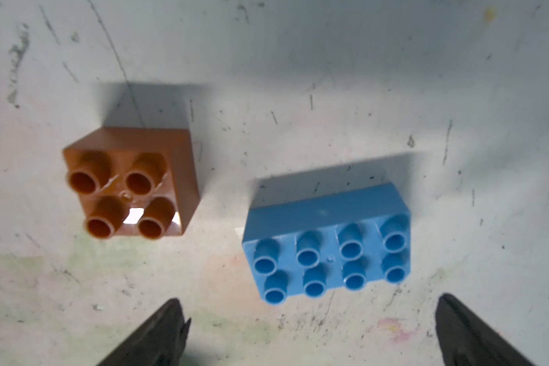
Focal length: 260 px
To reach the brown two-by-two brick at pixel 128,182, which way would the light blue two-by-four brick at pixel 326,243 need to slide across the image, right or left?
Left.
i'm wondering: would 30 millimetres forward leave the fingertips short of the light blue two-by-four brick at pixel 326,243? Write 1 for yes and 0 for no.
0
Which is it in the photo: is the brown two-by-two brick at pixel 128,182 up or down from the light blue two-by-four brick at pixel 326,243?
Up.
